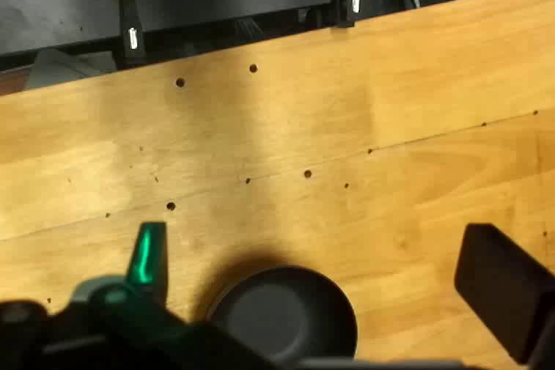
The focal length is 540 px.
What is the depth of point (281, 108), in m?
0.607
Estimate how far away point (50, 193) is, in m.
0.583
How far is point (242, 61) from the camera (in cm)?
59.5
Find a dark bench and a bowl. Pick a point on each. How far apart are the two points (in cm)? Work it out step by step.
Dark bench: pixel (12, 4), depth ≈ 62.1 cm
Bowl: pixel (273, 314), depth ≈ 63.9 cm
Difference across the image ≈ 47.2 cm
Depth difference = 63.9 - 62.1 = 1.8 cm
Distance = √(difference across the image² + depth difference²) = √(47.2² + 1.8²) = 47.2 cm
